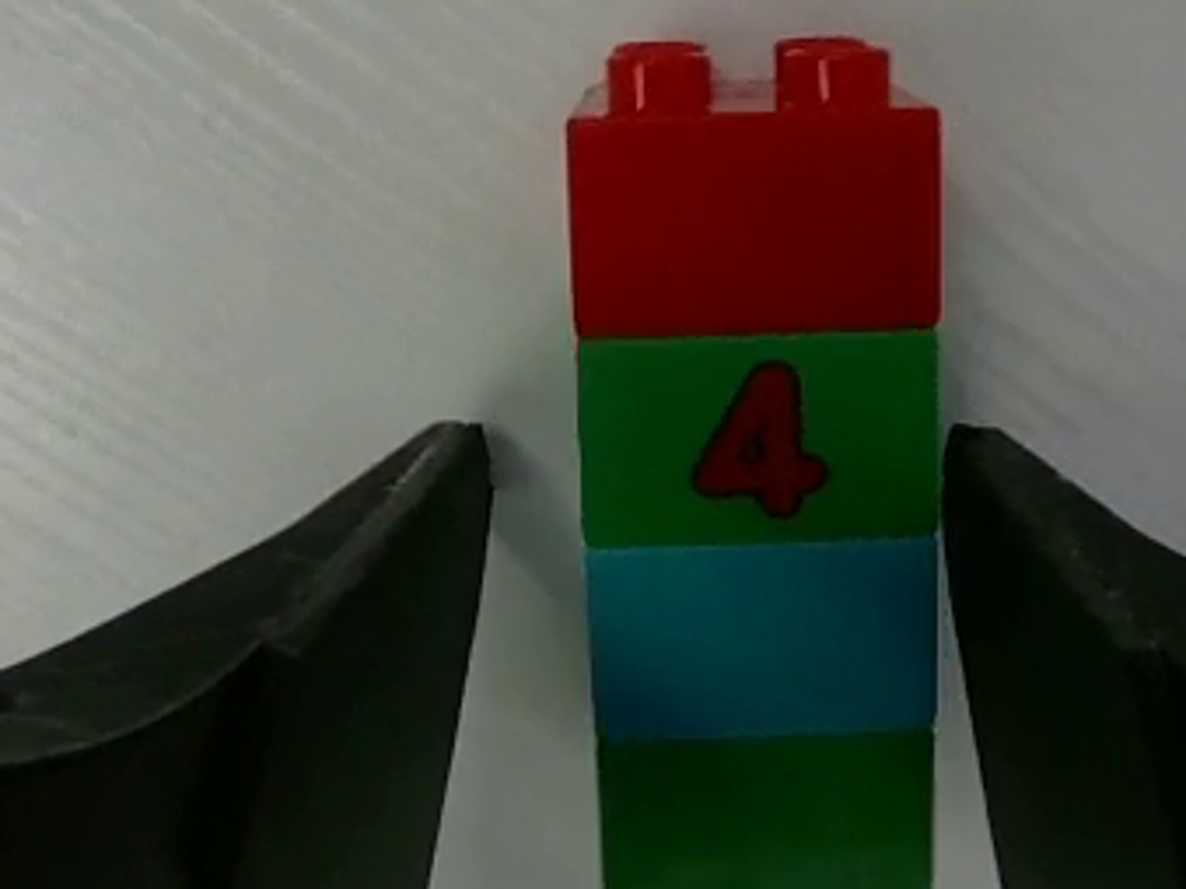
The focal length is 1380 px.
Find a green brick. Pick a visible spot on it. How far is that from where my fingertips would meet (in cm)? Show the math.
Where the fingertips would meet: pixel (709, 453), depth ≈ 14.9 cm
Green brick: pixel (655, 397), depth ≈ 12.1 cm
Ahead = object depth − fingertip depth = 12.1 − 14.9 = -2.8 cm
Right of the fingertips ≈ -0.5 cm
Down from the fingertips ≈ -0.9 cm
Distance = √(ahead² + right² + down²) = √((-2.8)² + (-0.5)² + (-0.9)²) = 3.0 cm
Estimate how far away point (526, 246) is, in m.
0.15
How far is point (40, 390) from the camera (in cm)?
15.1
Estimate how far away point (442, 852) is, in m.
0.16
